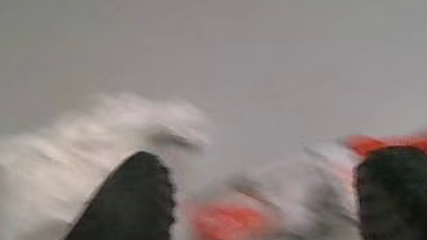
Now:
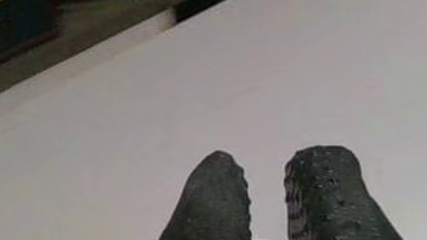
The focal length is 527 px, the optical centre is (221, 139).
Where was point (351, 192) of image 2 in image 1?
on the gripper
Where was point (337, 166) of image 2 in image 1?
on the gripper
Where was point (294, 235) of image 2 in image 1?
on the gripper
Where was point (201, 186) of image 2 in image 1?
on the gripper
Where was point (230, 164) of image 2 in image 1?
on the gripper
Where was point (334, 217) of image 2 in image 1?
on the gripper
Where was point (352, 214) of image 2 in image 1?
on the gripper
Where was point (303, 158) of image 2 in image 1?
on the gripper
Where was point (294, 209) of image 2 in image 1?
on the gripper
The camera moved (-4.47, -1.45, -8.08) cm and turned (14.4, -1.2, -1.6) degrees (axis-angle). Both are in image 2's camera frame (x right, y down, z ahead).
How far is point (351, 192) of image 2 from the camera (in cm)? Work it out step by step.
Same point in image 1: it moves with the camera, so can't triangulate
Depth: about 8.0 cm
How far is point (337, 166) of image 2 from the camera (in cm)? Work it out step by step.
Same point in image 1: it moves with the camera, so can't triangulate
Depth: about 8.8 cm
